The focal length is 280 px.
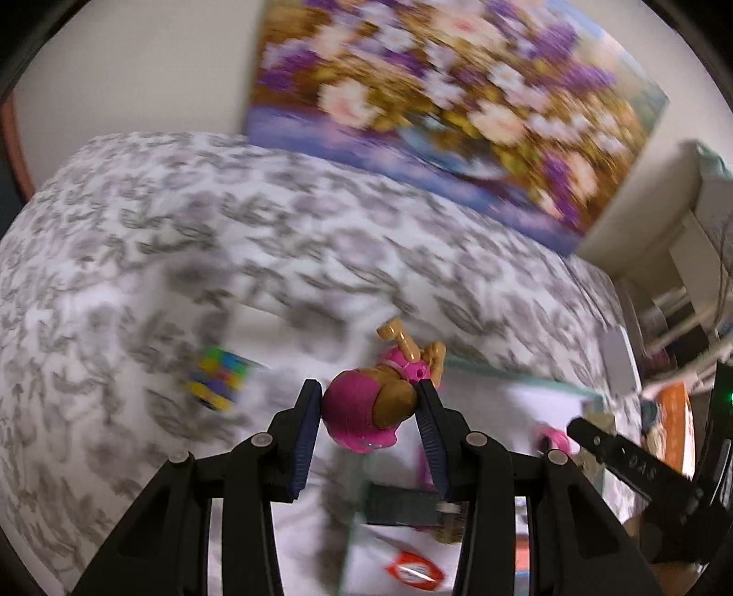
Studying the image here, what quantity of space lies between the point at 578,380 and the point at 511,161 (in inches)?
12.39

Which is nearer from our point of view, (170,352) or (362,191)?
(170,352)

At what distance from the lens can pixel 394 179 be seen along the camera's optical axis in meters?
0.378

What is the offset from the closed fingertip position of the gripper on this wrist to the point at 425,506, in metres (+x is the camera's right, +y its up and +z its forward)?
(0.040, -0.090, 0.020)

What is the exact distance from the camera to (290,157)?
0.355 metres

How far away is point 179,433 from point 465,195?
450mm

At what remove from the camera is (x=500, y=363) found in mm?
270

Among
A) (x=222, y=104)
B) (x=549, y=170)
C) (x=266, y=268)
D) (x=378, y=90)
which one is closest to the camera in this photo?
(x=266, y=268)

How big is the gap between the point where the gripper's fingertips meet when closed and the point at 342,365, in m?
0.105

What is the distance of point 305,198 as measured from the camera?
0.318m

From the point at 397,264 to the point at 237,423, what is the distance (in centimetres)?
21.6

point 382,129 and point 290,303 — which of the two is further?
point 382,129

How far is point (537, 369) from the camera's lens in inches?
10.98

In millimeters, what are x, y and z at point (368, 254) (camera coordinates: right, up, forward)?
(3, 63, 287)

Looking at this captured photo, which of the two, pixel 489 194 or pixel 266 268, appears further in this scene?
pixel 489 194

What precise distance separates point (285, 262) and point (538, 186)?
0.370 meters

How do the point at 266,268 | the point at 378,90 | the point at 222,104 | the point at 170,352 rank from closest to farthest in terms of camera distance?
the point at 170,352 < the point at 266,268 < the point at 378,90 < the point at 222,104

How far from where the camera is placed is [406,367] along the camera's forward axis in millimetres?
126

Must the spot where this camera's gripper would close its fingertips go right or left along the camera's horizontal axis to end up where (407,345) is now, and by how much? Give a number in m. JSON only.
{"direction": "right", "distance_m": 0.019}

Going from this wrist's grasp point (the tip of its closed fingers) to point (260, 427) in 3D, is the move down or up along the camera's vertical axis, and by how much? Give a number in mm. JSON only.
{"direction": "down", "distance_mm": 51}

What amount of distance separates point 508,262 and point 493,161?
5.79 inches

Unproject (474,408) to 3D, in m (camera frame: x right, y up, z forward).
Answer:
(0.102, -0.087, 0.238)

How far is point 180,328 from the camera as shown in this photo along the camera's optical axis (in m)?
0.212

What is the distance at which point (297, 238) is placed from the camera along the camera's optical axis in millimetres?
275

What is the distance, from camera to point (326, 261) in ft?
0.915

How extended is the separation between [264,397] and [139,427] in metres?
0.117

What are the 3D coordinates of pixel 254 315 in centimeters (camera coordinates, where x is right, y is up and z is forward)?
(-8.5, 0.0, 20.4)
